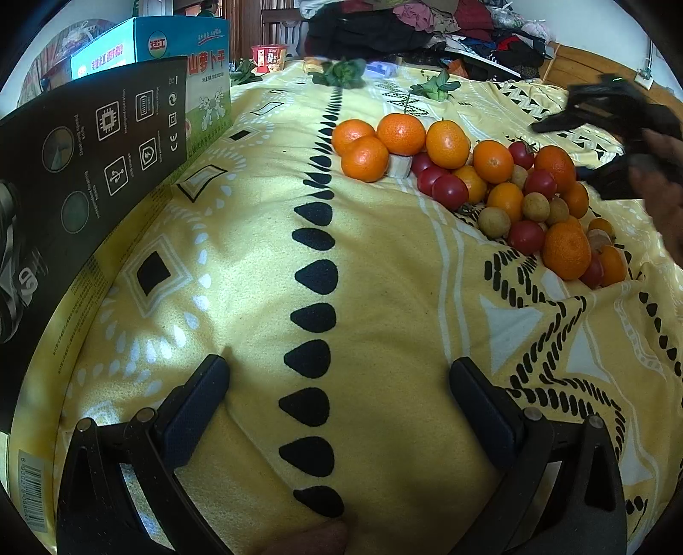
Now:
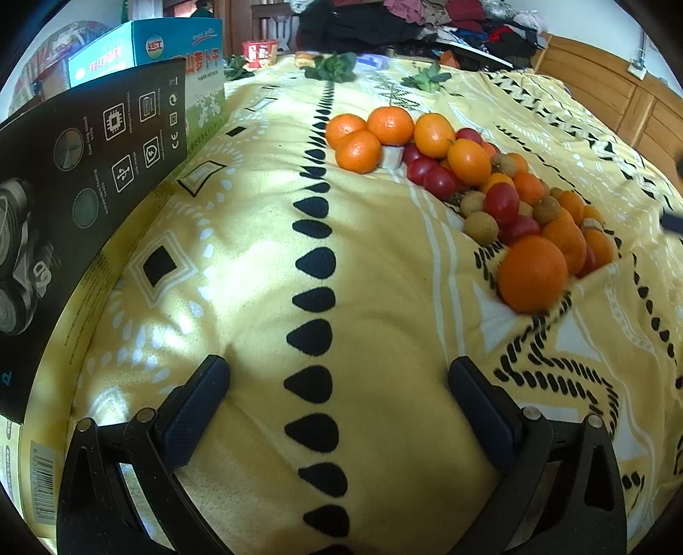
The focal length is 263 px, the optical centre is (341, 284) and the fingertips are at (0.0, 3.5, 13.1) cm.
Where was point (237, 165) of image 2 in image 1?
[239, 171]
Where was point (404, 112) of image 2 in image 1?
[415, 120]
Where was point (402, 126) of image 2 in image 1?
[413, 133]
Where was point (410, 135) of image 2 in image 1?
[422, 143]
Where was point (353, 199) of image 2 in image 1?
[358, 208]
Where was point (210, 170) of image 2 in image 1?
[210, 175]
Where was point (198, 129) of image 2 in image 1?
[201, 132]
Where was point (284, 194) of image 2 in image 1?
[285, 201]
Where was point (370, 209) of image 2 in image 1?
[376, 219]
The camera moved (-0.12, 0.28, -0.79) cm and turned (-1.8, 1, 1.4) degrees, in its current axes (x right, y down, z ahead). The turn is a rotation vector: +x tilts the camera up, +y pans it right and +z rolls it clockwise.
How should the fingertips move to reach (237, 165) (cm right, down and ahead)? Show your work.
In image 1: (239, 171)
Lens distortion: too large to triangulate
Depth ≈ 16.6 cm
Right of the camera ≈ -7.5 cm
Down from the camera ≈ -8.6 cm
From the fingertips = (right, down, depth) - fingertips = (-7.5, -8.6, 16.6) - (0.0, 3.5, 13.1) = (-7.5, -12.1, 3.5) cm
Between the fingers? no
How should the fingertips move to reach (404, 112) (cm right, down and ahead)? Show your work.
In image 1: (415, 120)
Lens distortion: too large to triangulate
Depth ≈ 18.5 cm
Right of the camera ≈ 5.4 cm
Down from the camera ≈ -14.7 cm
From the fingertips = (right, down, depth) - fingertips = (5.4, -14.7, 18.5) - (0.0, 3.5, 13.1) = (5.4, -18.2, 5.4) cm
Between the fingers? no
